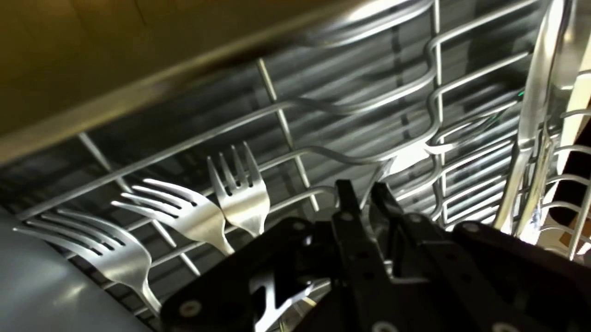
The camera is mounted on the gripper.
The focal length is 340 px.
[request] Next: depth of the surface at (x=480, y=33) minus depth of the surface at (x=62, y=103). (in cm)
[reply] 11.3
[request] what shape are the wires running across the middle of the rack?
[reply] They're thin rods bent into wavy curves.
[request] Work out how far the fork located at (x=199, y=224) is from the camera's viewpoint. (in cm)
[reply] 18.7
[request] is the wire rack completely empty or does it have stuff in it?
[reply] It has stuff in it
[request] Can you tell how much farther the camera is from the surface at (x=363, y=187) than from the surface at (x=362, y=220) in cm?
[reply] 10.5
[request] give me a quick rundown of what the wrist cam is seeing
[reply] The camera looks down at a metal wire rack, like a dishwasher rack, with several forks on the left and more shiny metal items on the right. A black gripper reaches in from the bottom edge. A brownish panel covers the upper left corner.
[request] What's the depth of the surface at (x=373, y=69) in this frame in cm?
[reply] 18.9
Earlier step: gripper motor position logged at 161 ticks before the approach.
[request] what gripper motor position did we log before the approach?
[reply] 161 ticks
